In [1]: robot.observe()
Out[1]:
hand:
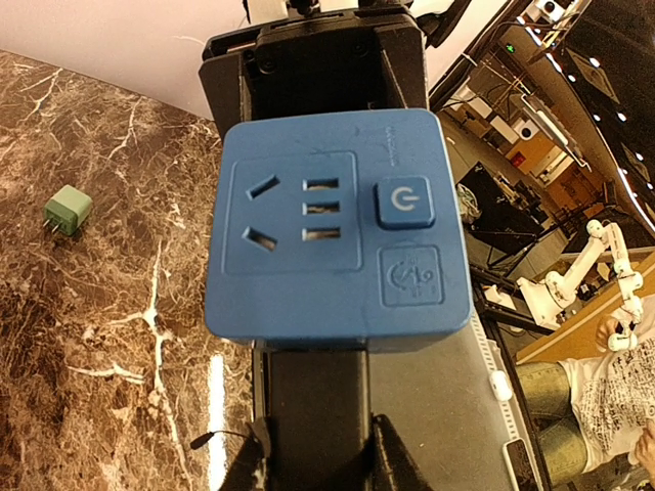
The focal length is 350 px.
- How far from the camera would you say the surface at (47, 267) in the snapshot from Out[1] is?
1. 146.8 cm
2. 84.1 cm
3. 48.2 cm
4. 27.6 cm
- 4
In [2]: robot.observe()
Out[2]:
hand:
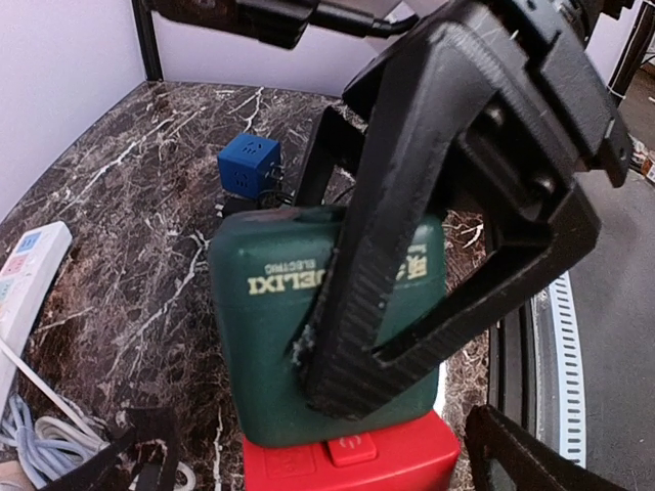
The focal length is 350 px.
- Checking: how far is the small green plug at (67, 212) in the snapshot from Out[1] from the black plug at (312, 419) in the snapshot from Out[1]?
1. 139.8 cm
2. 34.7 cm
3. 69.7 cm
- 2
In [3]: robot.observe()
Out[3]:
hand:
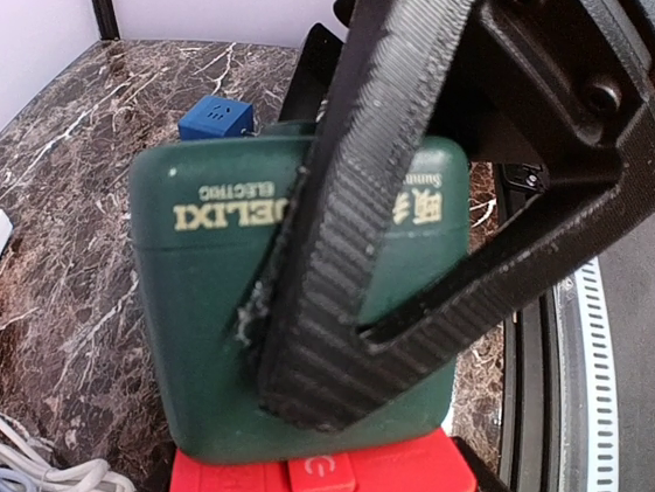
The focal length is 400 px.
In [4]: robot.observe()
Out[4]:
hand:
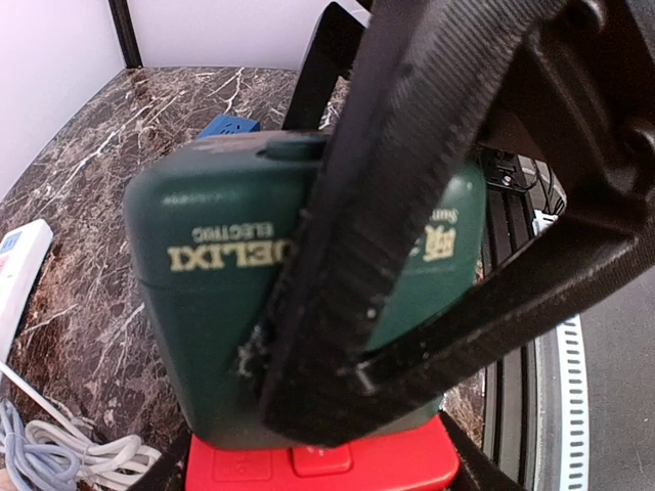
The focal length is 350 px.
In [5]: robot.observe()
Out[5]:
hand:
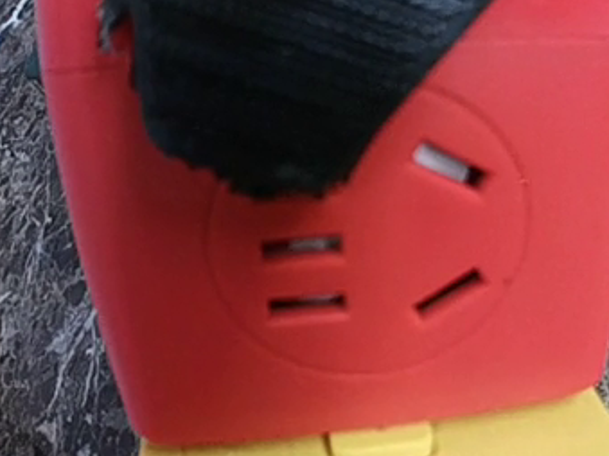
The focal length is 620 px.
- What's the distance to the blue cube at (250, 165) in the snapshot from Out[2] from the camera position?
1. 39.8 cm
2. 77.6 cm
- 1
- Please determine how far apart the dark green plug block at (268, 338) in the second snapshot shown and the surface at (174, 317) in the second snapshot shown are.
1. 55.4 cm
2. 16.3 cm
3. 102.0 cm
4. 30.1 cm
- 4
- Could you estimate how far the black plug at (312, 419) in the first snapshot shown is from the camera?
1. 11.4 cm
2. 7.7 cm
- 2
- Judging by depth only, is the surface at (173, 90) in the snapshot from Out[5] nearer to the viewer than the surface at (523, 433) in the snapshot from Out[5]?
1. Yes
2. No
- 1
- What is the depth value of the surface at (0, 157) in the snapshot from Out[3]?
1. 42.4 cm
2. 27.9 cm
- 1
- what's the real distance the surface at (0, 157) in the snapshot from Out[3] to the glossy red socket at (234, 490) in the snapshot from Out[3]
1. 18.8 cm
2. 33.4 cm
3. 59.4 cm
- 3
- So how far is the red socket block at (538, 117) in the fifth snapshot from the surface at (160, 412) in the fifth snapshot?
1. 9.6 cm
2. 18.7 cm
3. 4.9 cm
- 3
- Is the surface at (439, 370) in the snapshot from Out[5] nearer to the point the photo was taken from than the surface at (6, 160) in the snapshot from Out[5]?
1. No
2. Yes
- 2
